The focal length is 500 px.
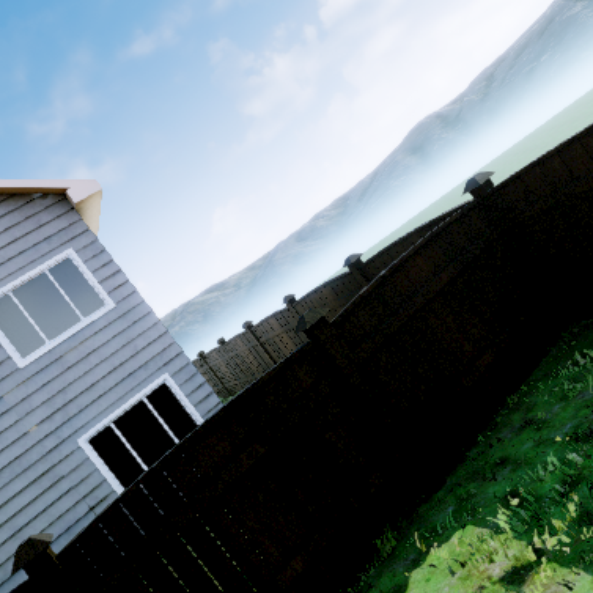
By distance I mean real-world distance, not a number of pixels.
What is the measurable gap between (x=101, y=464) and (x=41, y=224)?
4.62 metres

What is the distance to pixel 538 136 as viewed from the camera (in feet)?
122

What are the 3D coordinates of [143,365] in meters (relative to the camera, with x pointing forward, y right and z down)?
(9.42, -2.95, 1.35)

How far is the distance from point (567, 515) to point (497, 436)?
5.44 feet

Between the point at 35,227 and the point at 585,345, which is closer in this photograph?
the point at 585,345

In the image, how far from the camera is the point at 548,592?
3.36 meters

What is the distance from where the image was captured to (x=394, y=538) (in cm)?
491

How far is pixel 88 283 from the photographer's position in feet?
30.9

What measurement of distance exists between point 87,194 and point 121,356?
319 centimetres

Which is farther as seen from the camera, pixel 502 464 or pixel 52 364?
pixel 52 364

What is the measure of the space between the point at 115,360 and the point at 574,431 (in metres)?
7.46

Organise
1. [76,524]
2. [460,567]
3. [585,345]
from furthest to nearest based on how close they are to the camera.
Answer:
[76,524], [585,345], [460,567]

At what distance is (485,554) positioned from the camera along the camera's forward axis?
13.1 ft

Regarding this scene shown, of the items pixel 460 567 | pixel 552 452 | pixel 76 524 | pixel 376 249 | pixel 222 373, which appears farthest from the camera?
pixel 376 249

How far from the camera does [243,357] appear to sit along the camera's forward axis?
54.6 feet

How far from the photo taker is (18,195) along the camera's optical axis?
9237mm

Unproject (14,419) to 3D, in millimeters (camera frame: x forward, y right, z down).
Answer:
(8309, -4891, 2140)

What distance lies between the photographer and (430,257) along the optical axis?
19.6ft

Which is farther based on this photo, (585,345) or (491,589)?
(585,345)

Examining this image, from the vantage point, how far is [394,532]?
488 cm

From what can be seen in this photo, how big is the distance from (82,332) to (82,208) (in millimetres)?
2546

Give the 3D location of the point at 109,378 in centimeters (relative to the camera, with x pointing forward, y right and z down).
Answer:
(910, -351, 155)

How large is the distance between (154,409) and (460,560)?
6.61 metres
